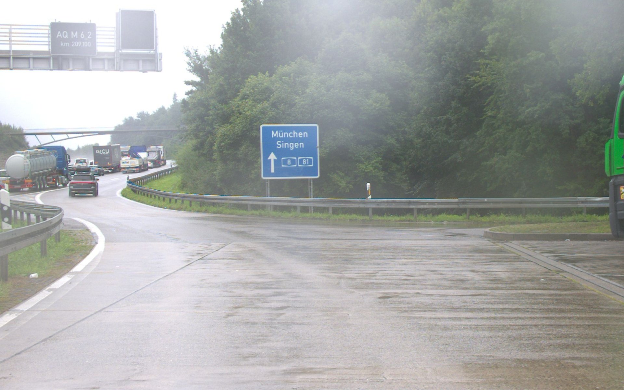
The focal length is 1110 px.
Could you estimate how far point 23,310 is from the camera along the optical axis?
1208cm

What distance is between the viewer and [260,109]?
51939 millimetres

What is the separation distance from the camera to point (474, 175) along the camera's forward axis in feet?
190

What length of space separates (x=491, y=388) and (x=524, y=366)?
0.90 m

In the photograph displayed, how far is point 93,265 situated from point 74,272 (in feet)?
2.75

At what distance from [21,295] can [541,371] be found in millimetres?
7198

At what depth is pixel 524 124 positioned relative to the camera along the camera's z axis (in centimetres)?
5222

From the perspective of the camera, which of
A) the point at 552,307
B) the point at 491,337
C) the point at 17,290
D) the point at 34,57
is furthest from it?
the point at 34,57

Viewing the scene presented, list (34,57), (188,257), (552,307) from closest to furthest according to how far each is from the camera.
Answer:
1. (552,307)
2. (188,257)
3. (34,57)

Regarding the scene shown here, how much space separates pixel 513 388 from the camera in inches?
313

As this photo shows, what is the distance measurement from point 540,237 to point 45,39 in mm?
24712

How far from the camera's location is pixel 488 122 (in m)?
60.0

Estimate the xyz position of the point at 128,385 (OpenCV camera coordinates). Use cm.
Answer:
(-130, 138, 793)

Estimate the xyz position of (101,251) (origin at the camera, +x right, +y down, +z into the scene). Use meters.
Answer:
(-4.00, 1.14, 21.40)

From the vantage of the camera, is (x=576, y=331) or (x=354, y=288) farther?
(x=354, y=288)

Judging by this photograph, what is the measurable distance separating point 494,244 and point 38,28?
24742mm

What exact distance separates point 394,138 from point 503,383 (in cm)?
4392

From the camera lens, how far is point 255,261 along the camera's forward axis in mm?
19052

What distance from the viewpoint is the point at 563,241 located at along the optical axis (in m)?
24.5

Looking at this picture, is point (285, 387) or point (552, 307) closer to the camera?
point (285, 387)

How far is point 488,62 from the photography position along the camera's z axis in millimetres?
58741

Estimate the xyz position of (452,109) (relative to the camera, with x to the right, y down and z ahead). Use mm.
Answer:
(8463, -4853, 66260)
